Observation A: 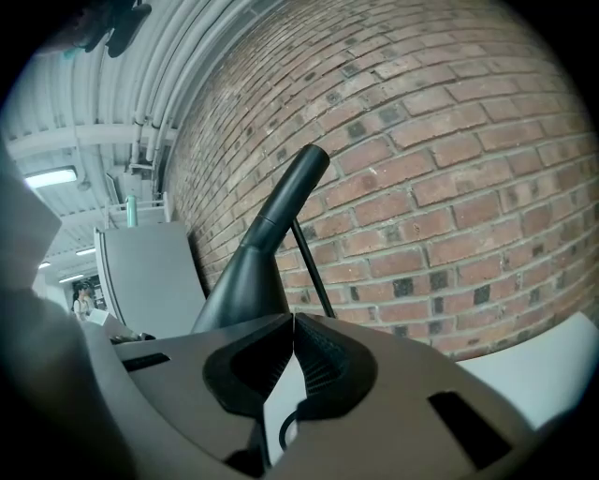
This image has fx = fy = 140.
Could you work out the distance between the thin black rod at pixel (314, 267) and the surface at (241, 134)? 21.8 inches.
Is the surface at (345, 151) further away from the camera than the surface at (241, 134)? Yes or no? No.
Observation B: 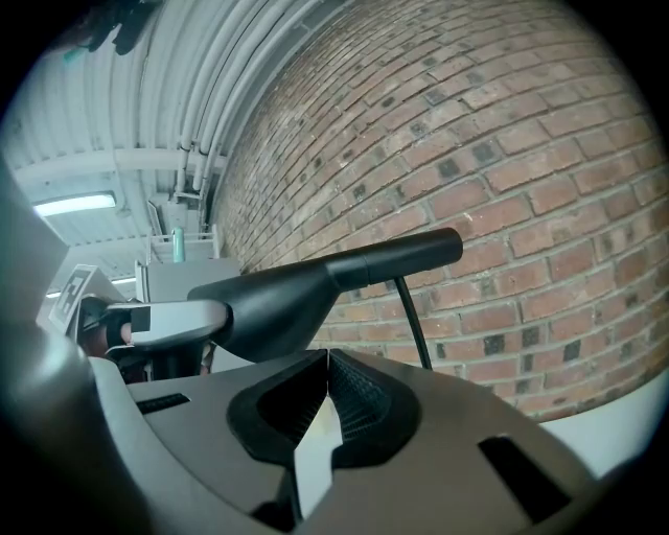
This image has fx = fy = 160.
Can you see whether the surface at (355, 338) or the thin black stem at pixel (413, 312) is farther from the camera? The surface at (355, 338).
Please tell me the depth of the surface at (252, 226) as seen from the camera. 31.3 inches.
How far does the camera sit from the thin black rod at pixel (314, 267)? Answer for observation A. 7.0 inches.
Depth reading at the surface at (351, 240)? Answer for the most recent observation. 15.7 inches.
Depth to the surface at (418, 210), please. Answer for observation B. 11.2 inches.
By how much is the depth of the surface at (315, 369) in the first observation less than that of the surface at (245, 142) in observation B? 30.4 inches.
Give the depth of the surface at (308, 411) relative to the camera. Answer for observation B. 3.1 inches.
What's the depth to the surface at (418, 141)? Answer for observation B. 10.0 inches.
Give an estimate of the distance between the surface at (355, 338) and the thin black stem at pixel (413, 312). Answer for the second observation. 11.7 inches.
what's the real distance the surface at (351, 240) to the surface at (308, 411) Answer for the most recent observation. 14.3 inches.
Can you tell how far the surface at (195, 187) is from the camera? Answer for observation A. 28.4 inches.
